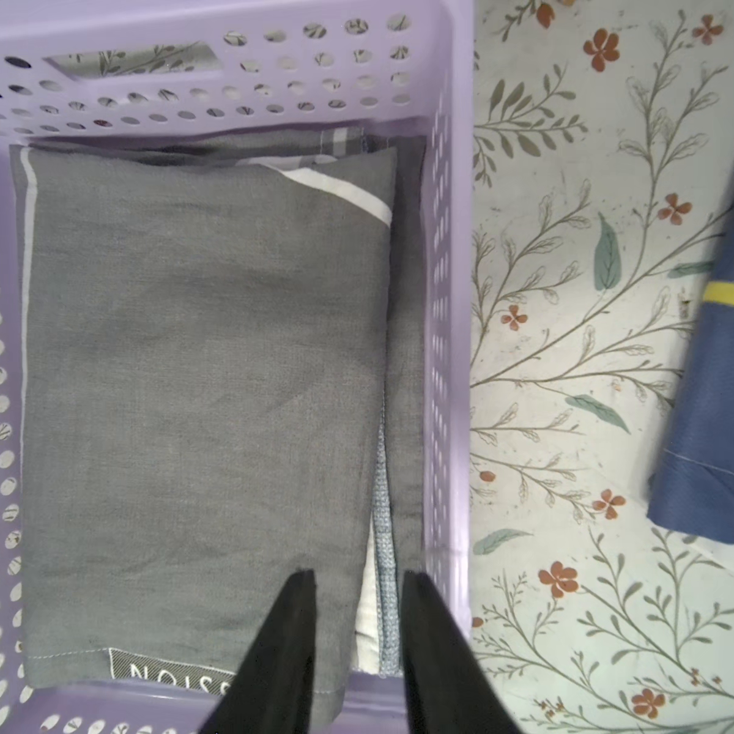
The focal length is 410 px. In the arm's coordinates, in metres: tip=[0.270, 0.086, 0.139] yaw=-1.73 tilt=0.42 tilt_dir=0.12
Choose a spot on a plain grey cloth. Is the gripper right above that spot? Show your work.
Plain grey cloth: pixel (201, 381)
Where the gripper would land: (396, 450)
Error right in the picture ≈ -0.089 m
Error up in the picture ≈ 0.035 m
Picture right, in the arm's axes = (cos(yaw), sin(yaw)) = (cos(-1.73), sin(-1.73)) = (-0.159, -0.987)
Picture up, in the arm's axes = (-sin(yaw), cos(yaw)) = (0.987, -0.159)
Move = error right × picture right + error up × picture up = -0.089 × (-0.159, -0.987) + 0.035 × (0.987, -0.159) = (0.049, 0.082) m
Target = tip + move = (0.270, 0.086) + (0.049, 0.082) = (0.319, 0.168) m
Length of the move = √(0.049² + 0.082²) = 0.096 m
Lined up (within 0.02 m)? 0.096 ≥ 0.02, so no
